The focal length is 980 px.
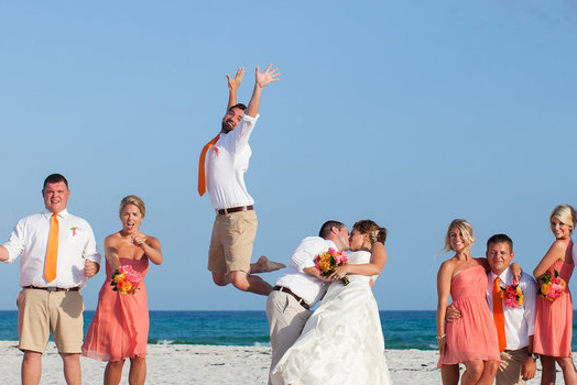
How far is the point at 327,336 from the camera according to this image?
8949 mm

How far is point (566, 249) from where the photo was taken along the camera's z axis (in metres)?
9.05

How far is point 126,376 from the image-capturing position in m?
16.5

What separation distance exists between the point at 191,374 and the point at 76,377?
327 inches

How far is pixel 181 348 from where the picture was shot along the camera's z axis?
2887cm

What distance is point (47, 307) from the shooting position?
949 centimetres

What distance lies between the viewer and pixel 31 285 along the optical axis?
31.1 feet

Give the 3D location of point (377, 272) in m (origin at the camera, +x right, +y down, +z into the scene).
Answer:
(0.84, 0.75, 9.33)

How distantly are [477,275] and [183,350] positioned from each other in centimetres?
1930

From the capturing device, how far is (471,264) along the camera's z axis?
913cm

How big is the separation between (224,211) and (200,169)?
51 centimetres

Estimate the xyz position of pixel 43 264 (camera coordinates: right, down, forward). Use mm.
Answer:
(-2249, 659, 9402)

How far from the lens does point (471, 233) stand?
9.15 meters

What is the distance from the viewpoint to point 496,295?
9196 millimetres

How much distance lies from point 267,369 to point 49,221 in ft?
35.2

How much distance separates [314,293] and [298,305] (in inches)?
8.0

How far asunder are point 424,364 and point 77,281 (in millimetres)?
13186

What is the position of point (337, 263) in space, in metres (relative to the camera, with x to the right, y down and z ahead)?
(0.46, 0.66, 9.23)
